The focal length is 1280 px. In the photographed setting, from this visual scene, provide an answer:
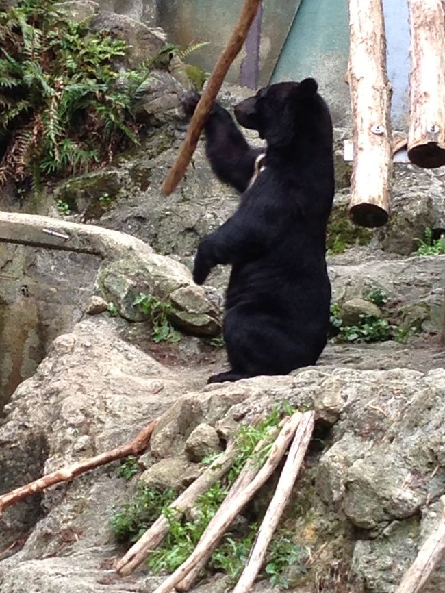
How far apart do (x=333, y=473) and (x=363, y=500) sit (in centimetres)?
24

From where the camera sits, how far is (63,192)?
1113cm

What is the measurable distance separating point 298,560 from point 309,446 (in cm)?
51

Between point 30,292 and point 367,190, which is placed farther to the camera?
point 30,292

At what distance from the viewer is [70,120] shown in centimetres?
1138

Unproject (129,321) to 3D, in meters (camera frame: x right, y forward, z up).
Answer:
(-0.59, 8.13, -0.16)

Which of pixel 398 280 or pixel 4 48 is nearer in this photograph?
pixel 398 280

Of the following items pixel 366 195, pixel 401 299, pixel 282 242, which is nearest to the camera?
pixel 366 195

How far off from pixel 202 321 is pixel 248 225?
1285mm

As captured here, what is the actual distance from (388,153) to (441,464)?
1.62 m

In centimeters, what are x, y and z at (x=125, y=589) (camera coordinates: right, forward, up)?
(-36, 481, -110)

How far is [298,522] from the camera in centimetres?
474

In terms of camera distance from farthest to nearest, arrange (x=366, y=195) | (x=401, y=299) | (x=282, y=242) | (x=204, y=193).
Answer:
1. (x=204, y=193)
2. (x=401, y=299)
3. (x=282, y=242)
4. (x=366, y=195)

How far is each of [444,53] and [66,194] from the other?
19.1 ft

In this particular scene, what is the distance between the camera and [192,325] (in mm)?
8176

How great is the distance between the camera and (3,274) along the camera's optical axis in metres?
10.0

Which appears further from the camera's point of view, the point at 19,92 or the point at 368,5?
the point at 19,92

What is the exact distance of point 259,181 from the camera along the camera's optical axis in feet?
23.4

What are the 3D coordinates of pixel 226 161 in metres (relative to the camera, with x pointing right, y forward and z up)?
(0.03, 7.64, 0.81)

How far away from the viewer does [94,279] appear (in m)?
9.57

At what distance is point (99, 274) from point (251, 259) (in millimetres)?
1581

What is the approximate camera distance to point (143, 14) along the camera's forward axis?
1267 cm

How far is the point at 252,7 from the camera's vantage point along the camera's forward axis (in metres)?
6.13
